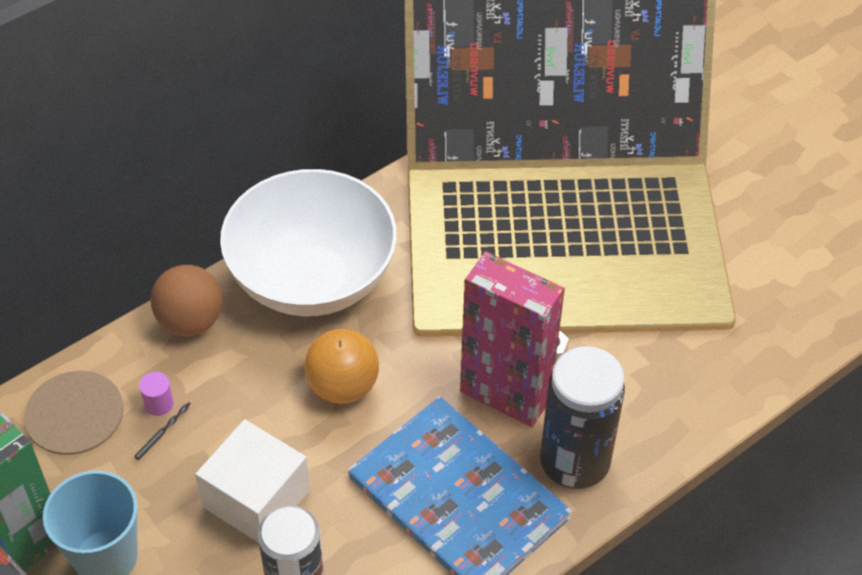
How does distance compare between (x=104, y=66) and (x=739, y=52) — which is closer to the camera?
(x=104, y=66)

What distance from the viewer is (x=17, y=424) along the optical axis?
59.06 inches

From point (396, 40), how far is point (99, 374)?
0.65 m

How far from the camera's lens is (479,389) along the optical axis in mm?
1504

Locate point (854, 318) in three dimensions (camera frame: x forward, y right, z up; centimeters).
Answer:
(158.9, 44.8, -3.3)

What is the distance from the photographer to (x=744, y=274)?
1.62m

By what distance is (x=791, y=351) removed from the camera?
1561 mm

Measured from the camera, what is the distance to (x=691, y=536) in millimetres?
2111

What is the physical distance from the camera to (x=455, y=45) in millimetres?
1645

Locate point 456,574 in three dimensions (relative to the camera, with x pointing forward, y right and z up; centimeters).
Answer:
(139.3, 2.4, -26.6)

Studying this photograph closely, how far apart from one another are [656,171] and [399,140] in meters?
0.50

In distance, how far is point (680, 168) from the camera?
5.584 feet

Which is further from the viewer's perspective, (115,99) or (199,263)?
(199,263)

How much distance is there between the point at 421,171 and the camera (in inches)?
66.80

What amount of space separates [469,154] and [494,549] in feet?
1.60

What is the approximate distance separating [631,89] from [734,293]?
25.6 centimetres

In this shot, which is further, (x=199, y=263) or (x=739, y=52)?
(x=199, y=263)
